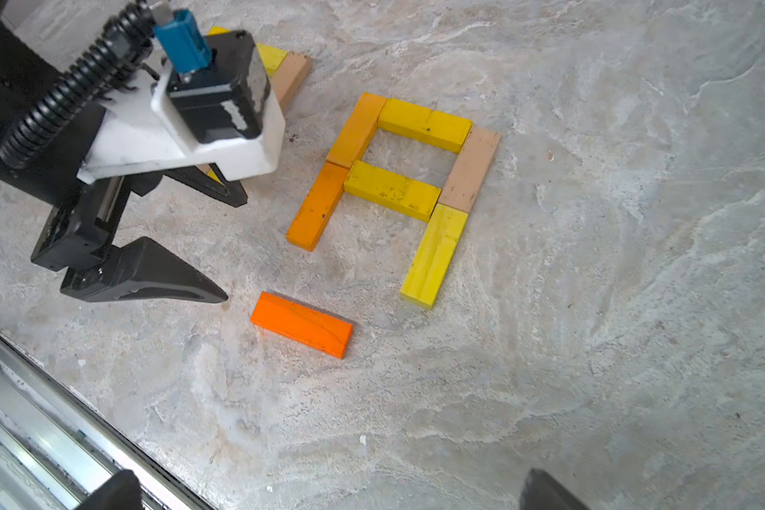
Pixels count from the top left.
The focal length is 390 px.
The left/right displacement of the yellow block located at (374, 183) relative to the tool tip is 4.5 cm to the right.
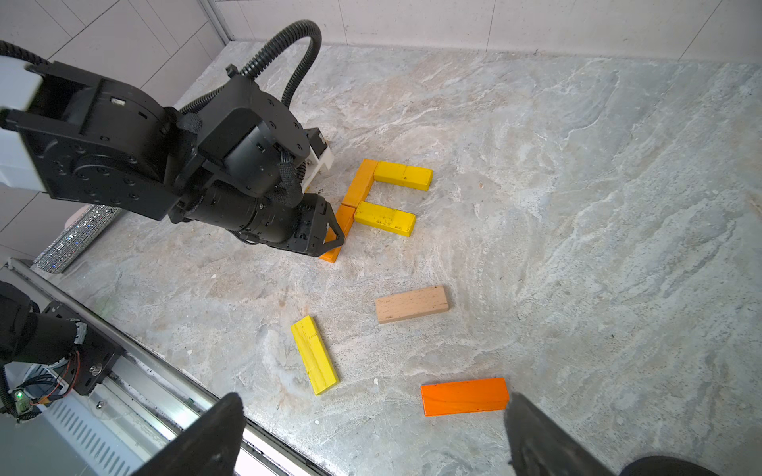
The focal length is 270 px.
The left/right displacement of the yellow bar located at (414, 177) relative to the tool tip is 6.5 cm to the right.
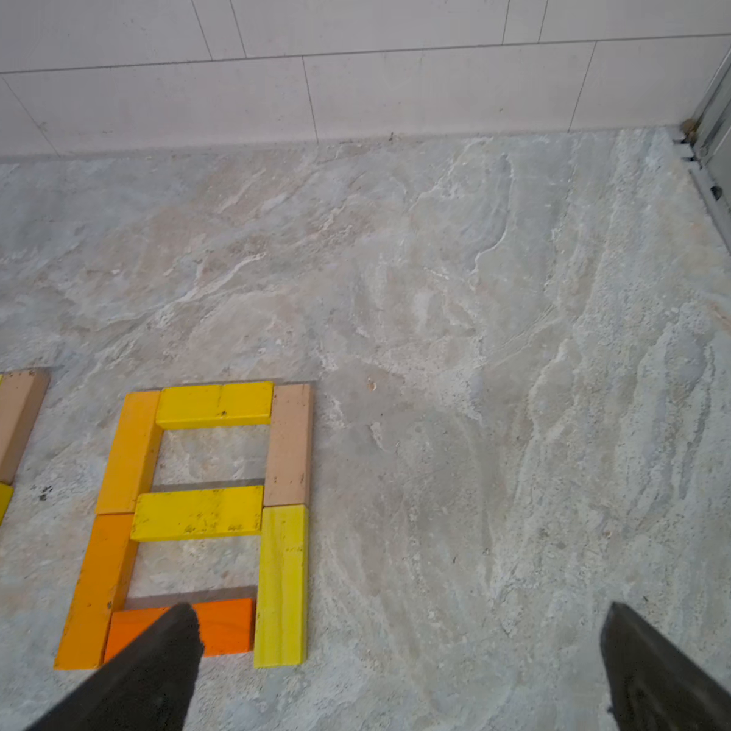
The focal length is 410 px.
The left/right displacement of the orange block located at (108, 561) relative to the tool tip is 19.6 cm to the left.
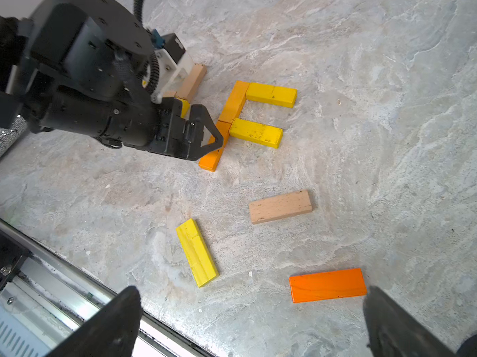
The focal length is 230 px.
The left/right displacement of the bright-orange bar located at (333, 284) relative to the tool tip is 10.5 cm to the right.
